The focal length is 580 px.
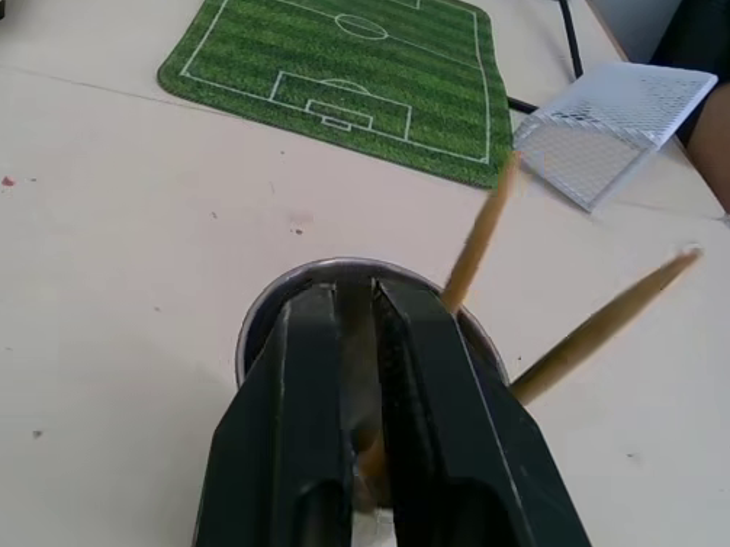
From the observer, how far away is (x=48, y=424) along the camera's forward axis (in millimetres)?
184

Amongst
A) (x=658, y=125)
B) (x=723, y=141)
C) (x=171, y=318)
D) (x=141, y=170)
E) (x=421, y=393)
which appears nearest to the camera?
(x=421, y=393)

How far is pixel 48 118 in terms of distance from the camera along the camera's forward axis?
26.8cm

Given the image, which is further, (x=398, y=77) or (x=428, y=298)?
(x=398, y=77)

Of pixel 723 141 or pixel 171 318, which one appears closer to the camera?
pixel 171 318

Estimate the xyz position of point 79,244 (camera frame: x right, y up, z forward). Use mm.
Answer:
(-119, 12, 231)

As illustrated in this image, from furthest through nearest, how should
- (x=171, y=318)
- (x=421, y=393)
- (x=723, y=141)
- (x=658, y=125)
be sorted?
(x=723, y=141) > (x=658, y=125) > (x=171, y=318) > (x=421, y=393)

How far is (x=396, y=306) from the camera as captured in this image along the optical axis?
80mm

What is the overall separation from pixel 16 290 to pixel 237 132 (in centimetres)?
14.3

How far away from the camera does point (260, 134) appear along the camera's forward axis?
311mm

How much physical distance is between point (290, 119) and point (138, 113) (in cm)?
8.3

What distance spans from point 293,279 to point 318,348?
0.065 m

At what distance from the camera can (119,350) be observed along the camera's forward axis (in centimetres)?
20.9

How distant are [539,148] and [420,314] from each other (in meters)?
0.323

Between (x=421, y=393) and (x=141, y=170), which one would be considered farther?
(x=141, y=170)

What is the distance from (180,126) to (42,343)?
0.463ft

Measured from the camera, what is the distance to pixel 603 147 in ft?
1.166

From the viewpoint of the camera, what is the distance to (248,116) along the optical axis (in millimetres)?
316

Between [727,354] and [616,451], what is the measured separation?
11.2 centimetres

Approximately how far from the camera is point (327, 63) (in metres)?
0.368

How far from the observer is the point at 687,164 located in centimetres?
44.8

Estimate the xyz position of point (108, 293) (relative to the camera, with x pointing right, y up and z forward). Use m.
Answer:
(-0.102, -0.008, 0.221)

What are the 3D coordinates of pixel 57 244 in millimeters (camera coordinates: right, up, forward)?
(-127, 12, 227)
